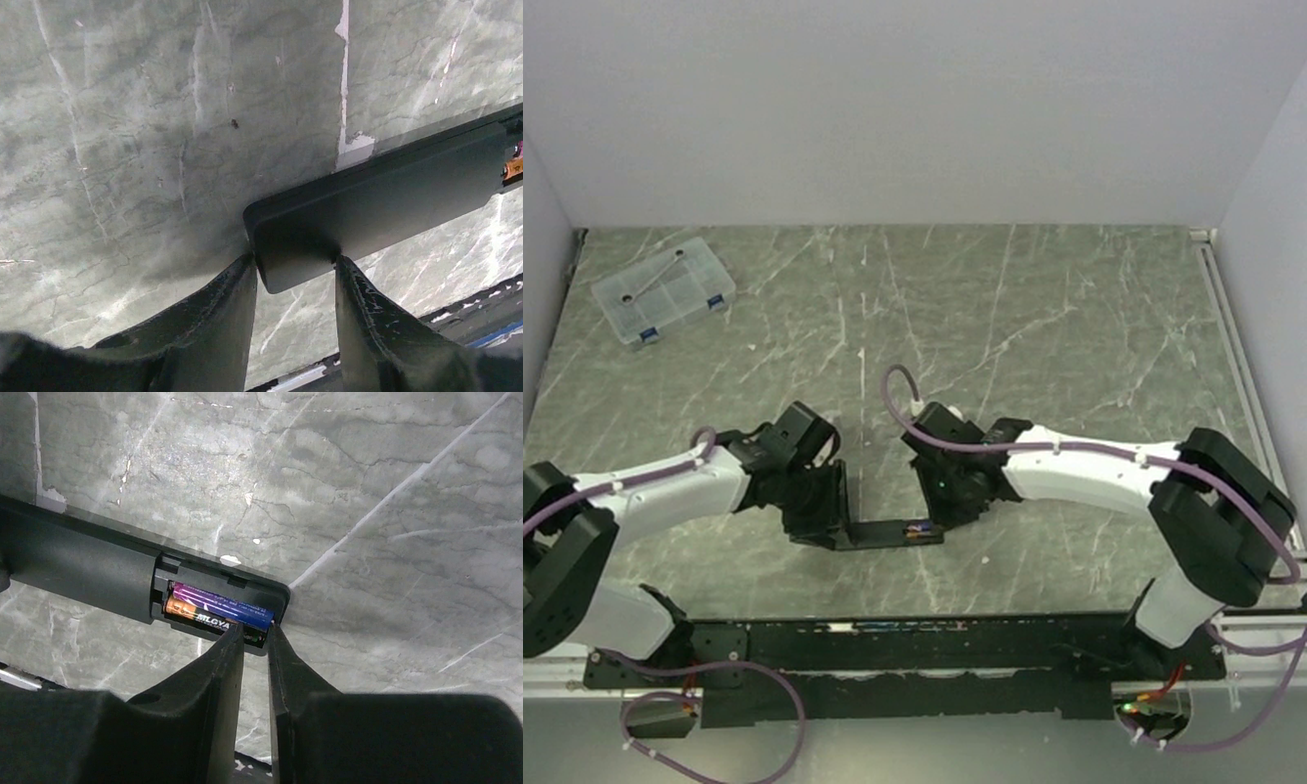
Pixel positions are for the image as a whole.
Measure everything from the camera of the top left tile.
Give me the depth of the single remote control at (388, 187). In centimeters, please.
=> 13.6cm.
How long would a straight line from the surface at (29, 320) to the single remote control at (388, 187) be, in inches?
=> 4.7in.
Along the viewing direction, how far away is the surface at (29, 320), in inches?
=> 5.3in.
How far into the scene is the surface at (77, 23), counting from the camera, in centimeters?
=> 9.1cm.
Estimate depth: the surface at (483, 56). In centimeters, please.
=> 12.9cm.
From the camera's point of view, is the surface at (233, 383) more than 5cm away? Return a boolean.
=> True
